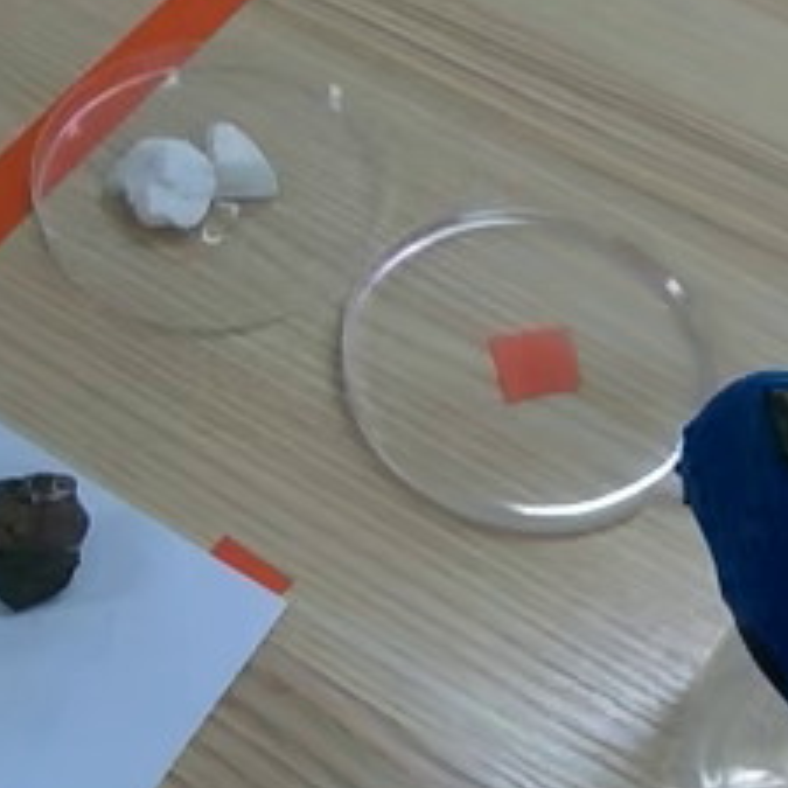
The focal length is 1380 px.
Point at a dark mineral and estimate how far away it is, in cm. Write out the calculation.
Location: (29, 516)
Edges: (33, 474), (33, 604)
Size in pixels = 604 − 474 = 130 px
Actual size ≈ 2.8 cm
Distance = focal length × actual size / size in pixels = 1380 × 2.8 / 130 = 29.7 cm
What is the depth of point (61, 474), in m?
0.300
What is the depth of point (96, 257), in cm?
34.7
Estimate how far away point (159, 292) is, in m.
0.342
